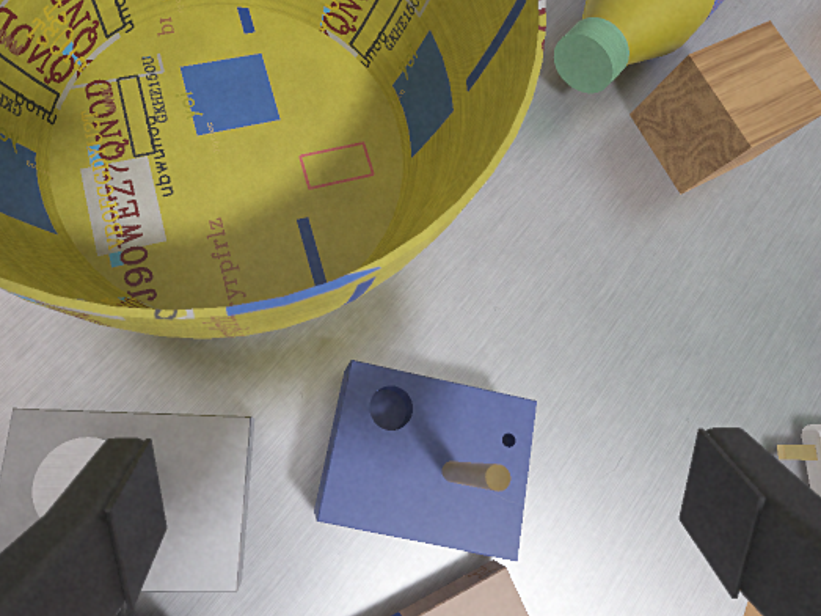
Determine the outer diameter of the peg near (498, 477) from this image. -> 0.7 cm
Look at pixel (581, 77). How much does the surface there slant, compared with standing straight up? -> 0 degrees
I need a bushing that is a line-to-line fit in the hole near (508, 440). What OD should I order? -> 0.5 cm
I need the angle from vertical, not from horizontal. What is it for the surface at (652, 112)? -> 0 degrees
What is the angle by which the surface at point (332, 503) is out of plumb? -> 90 degrees
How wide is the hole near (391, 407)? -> 1.6 cm
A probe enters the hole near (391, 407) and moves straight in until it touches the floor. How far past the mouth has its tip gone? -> 1.4 cm
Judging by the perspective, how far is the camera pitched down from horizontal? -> 73 degrees
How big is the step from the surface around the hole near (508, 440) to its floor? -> 0.8 cm
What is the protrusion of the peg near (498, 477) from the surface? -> 5.0 cm
